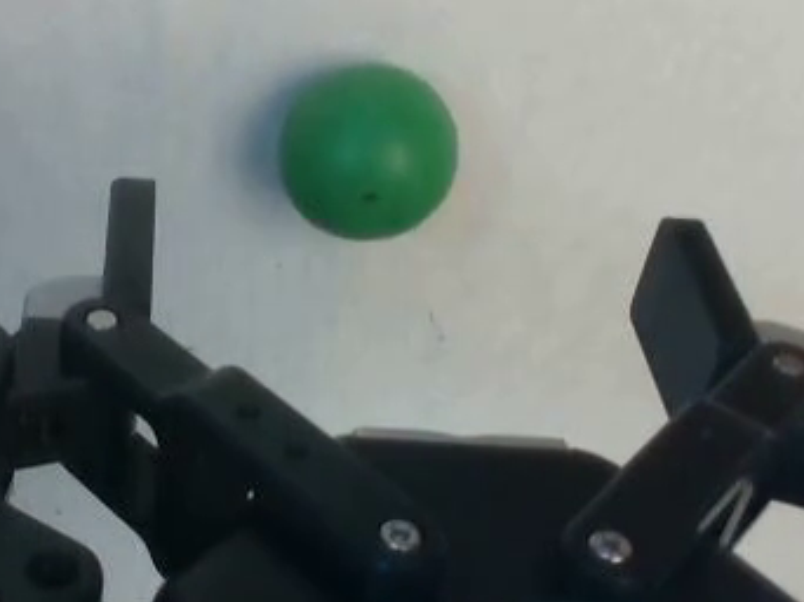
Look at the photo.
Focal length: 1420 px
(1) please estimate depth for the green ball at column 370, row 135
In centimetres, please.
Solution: Approximately 33.8 centimetres.
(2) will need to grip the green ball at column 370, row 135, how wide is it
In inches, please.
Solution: Approximately 1.7 inches.
